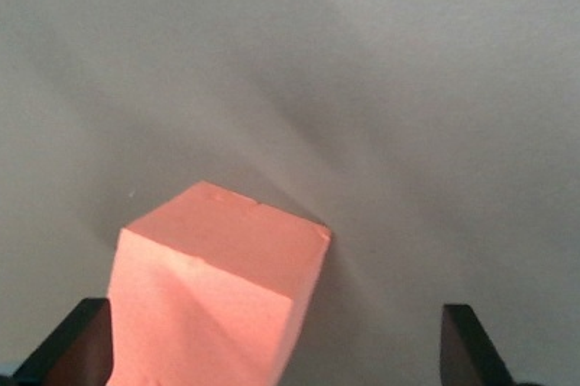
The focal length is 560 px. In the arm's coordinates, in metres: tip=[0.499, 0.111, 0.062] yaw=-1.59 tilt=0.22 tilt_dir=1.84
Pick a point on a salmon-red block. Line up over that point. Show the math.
Salmon-red block: pixel (214, 323)
Going straight down, the gripper lands at: (285, 316)
Offset right in the image ≈ -0.023 m
Offset up in the image ≈ -0.004 m
Image right, in the arm's axes = (cos(yaw), sin(yaw)) = (cos(-1.59), sin(-1.59)) = (-0.019, -1.000)
Image up, in the arm's axes = (-sin(yaw), cos(yaw)) = (1.000, -0.019)
Move = offset right × image right + offset up × image up = -0.023 × (-0.019, -1.000) + (-0.004) × (1.000, -0.019) = (-0.004, 0.023) m
Target = tip + move = (0.499, 0.111) + (-0.004, 0.023) = (0.495, 0.134) m
Distance to move = √((-0.004)² + 0.023²) = 0.023 m
Lined up to begin with (within 0.02 m)? 0.023 ≥ 0.02, so no
